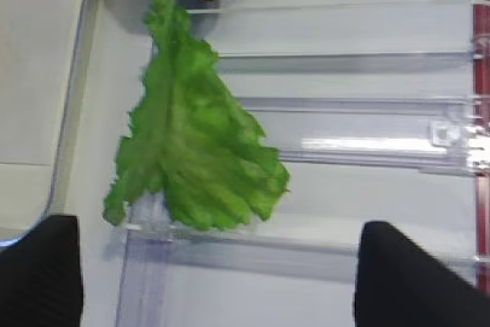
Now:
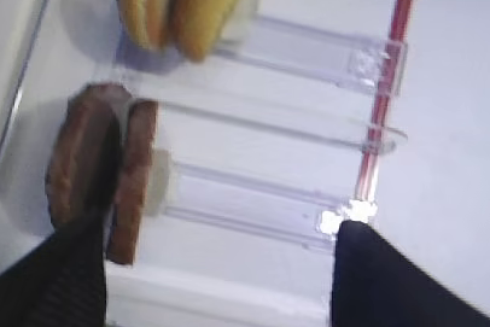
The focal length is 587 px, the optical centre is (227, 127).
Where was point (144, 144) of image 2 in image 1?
out of view
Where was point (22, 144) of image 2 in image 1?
out of view
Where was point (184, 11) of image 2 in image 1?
out of view
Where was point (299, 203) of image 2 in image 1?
out of view
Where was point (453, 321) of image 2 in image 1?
on the gripper
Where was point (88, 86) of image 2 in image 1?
out of view
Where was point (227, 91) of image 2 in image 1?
out of view
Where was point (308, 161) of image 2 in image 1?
out of view
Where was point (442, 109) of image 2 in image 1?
out of view
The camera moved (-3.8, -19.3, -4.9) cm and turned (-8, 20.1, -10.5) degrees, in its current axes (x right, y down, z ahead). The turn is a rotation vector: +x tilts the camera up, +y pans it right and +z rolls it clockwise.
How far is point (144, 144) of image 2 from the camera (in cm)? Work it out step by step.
In image 1: out of view, so can't triangulate
Depth ≈ 28.2 cm
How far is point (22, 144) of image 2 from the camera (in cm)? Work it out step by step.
In image 1: out of view, so can't triangulate
Depth ≈ 37.0 cm
